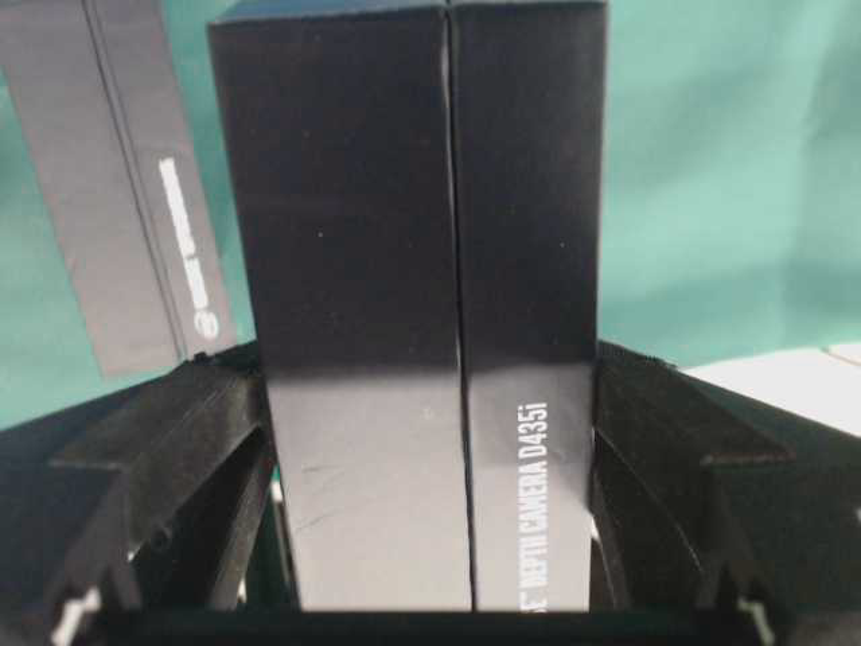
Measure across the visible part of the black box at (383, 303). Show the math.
True span ~ 3.0 cm
Opposite edges: (254, 309), (455, 301)
Apparent span = sqrt((455 - 254)**2 + (309 - 301)**2) = 201 px
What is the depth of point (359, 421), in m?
0.137
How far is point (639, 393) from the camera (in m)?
0.121
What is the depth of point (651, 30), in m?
0.449
